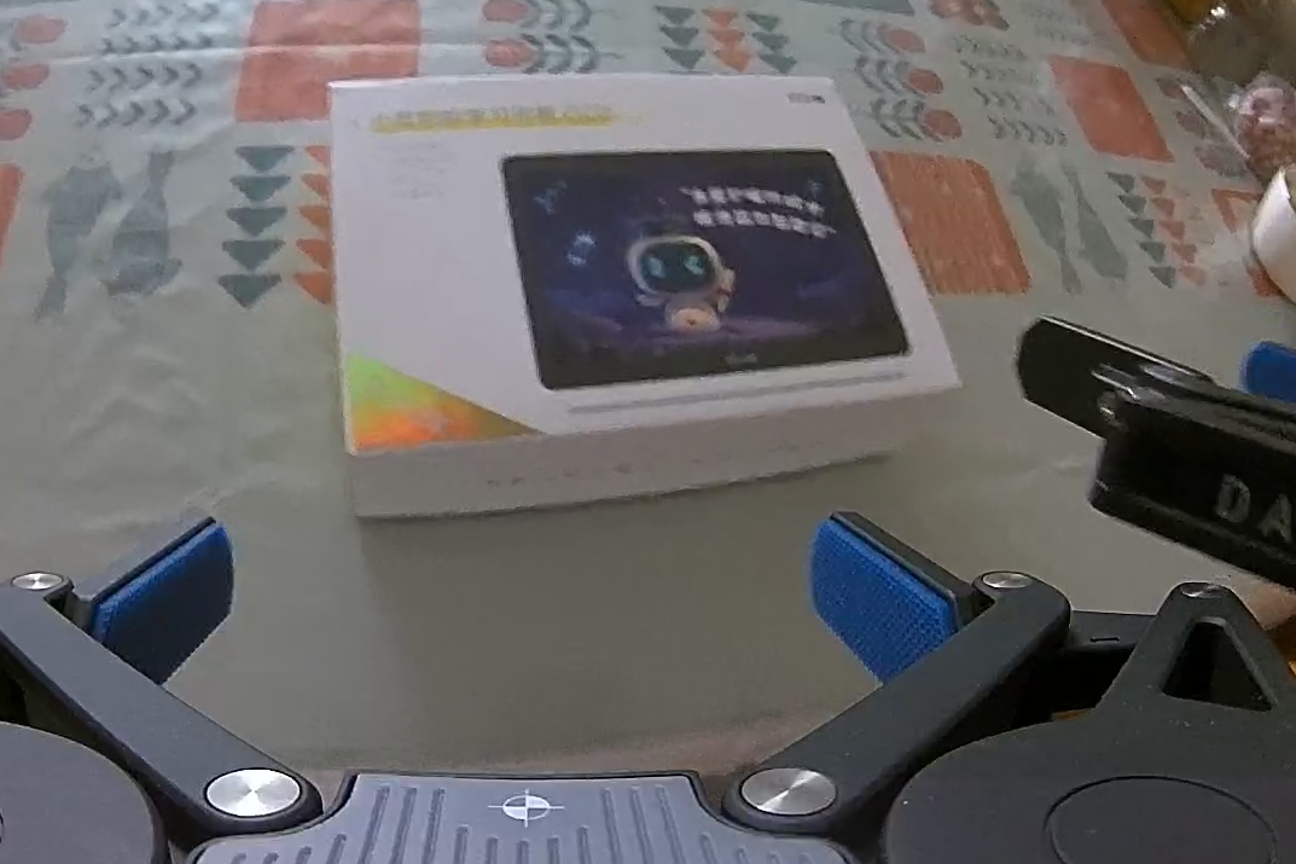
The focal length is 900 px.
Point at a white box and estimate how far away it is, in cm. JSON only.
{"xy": [598, 285], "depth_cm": 35.2}
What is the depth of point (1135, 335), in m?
0.47
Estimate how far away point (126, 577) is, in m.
0.10
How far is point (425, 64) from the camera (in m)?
0.50
